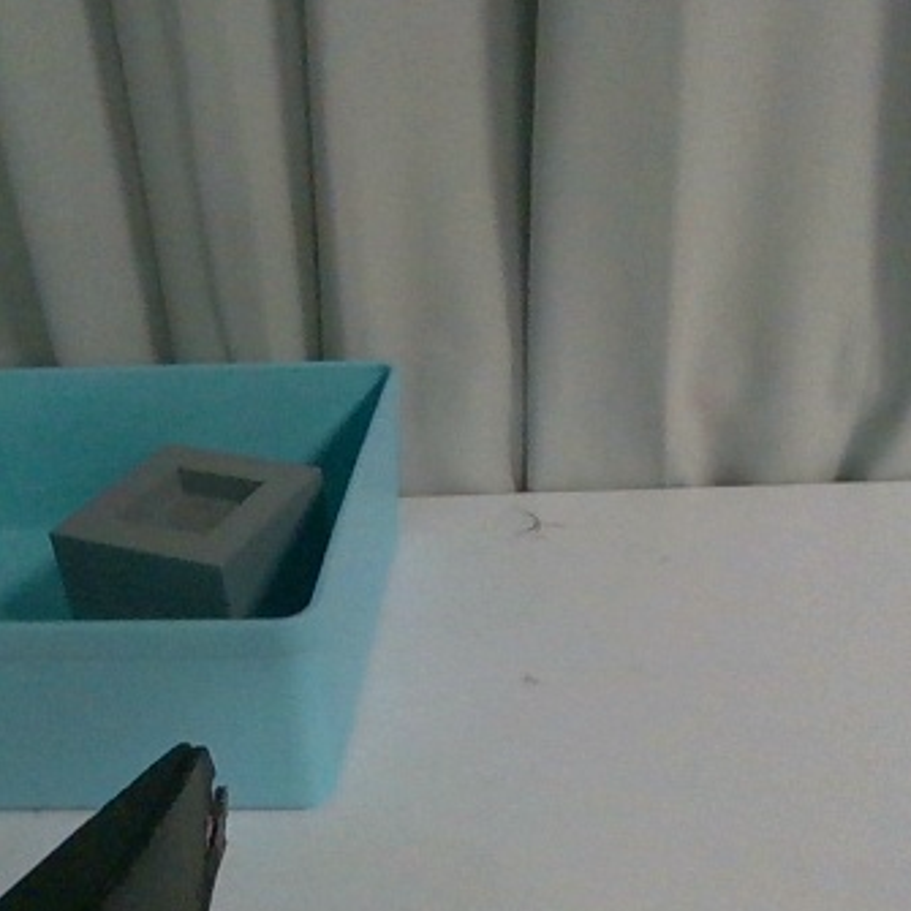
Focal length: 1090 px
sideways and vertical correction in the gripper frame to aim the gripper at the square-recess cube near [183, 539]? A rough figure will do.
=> To line the gripper up with the square-recess cube near [183, 539] in its own frame, it should move 16 cm to the left and 18 cm down.
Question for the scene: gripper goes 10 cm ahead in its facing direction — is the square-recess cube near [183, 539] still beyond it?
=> yes
